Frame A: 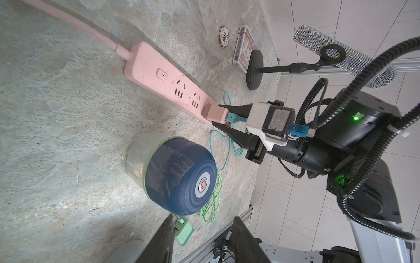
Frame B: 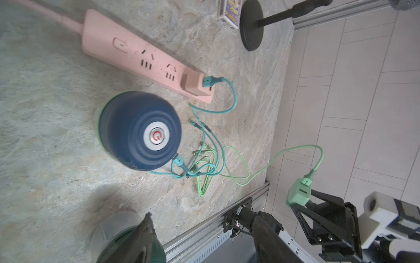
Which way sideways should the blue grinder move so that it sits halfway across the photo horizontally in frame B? Right
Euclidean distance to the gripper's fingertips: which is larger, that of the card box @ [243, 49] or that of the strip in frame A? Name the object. The card box
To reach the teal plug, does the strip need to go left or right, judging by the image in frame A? Right
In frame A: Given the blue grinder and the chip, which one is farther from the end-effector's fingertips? The chip
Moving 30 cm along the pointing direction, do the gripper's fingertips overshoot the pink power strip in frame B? Yes
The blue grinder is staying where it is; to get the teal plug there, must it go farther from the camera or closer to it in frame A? Closer
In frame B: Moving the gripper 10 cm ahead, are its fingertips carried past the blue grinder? Yes
